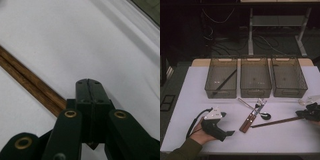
**What's the 3D distance the spot at pixel (48, 120) to the spot at pixel (98, 39)?
a. 4 cm
b. 5 cm
c. 8 cm
d. 2 cm**
c. 8 cm

**Report the depth difference of the spot at pixel (40, 21) with respect to the spot at pixel (138, 147).
a. 6 cm
b. 9 cm
c. 4 cm
d. 3 cm**
b. 9 cm

**Could you estimate how far the spot at pixel (156, 64) is from the camera?
a. 7 cm
b. 13 cm
c. 2 cm
d. 4 cm**
b. 13 cm

**So is the spot at pixel (98, 39) further from the camera than 18 cm, would you say?
a. Yes
b. No**
b. No

**Give the depth of the spot at pixel (48, 120) relative to the camera.
a. 6 cm
b. 4 cm
c. 11 cm**
c. 11 cm

